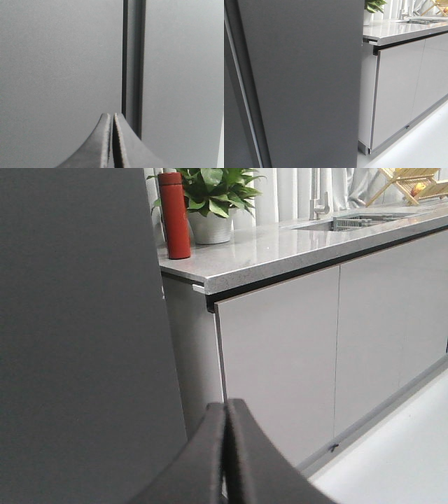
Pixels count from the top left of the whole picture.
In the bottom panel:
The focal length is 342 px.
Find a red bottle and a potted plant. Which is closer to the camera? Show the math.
Red bottle: at (173, 215), depth ~ 92.6 cm
Potted plant: at (209, 199), depth ~ 104.0 cm
Comparison: 92.6 < 104.0
Closer: red bottle
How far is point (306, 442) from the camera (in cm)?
119.1
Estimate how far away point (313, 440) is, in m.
1.22
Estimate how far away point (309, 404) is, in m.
1.14
